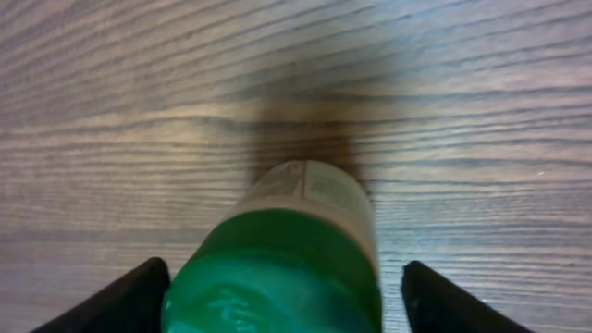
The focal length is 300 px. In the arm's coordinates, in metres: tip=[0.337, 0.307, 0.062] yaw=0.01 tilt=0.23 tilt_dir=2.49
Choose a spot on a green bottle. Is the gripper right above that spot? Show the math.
Green bottle: at (287, 268)
Where the gripper would land: (317, 195)
Error right in the image ~ 0.003 m
Error up in the image ~ 0.018 m, after correcting for the viewing angle (in raw pixels, the point is below the landing spot)
Image right, in the arm's axes = (cos(yaw), sin(yaw)) = (cos(0.01), sin(0.01)) = (1.000, 0.010)
Image up, in the arm's axes = (-sin(yaw), cos(yaw)) = (-0.010, 1.000)
Move = error right * image right + error up * image up = 0.003 * (1.000, 0.010) + 0.018 * (-0.010, 1.000) = (0.003, 0.018) m
Target = tip + move = (0.337, 0.307) + (0.003, 0.018) = (0.340, 0.325) m
Distance to move = sqrt(0.003**2 + 0.018**2) = 0.018 m
Lined up (within 0.02 m)? 0.018 < 0.02, so yes
